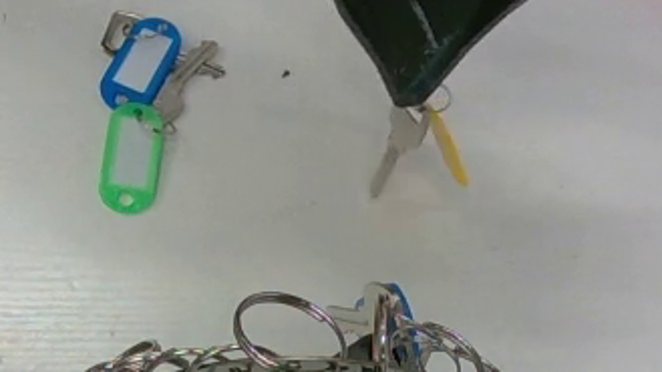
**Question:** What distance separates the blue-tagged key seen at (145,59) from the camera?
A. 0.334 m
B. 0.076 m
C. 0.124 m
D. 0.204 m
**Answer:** A. 0.334 m

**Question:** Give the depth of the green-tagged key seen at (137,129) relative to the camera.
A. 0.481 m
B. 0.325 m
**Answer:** B. 0.325 m

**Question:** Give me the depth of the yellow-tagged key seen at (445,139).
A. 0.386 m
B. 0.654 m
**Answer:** A. 0.386 m

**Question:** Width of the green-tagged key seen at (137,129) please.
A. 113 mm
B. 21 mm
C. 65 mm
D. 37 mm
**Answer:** B. 21 mm

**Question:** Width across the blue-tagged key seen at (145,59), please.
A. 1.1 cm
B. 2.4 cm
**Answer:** B. 2.4 cm

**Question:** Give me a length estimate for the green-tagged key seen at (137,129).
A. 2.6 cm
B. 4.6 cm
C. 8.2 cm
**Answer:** B. 4.6 cm

